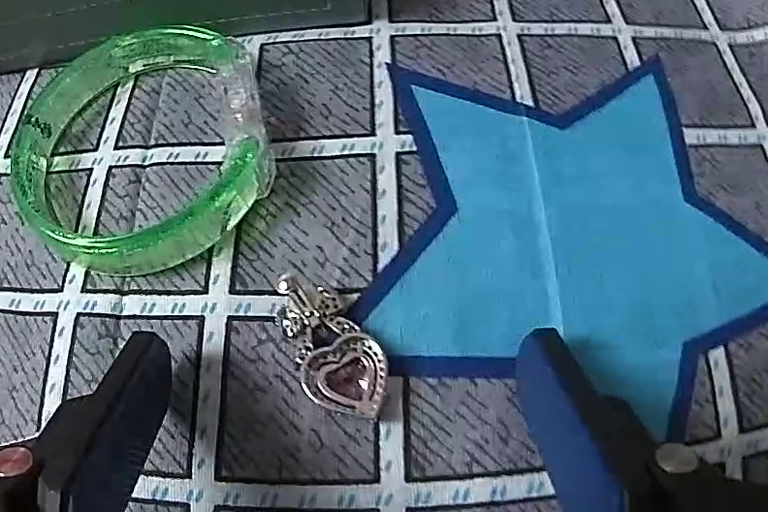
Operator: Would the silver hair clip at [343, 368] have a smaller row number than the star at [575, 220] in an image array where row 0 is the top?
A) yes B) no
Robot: B
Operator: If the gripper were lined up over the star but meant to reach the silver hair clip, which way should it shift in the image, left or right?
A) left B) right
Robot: A
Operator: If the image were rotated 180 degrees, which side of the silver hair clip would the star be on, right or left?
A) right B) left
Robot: B
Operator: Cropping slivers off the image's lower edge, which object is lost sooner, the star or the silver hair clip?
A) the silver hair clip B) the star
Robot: A
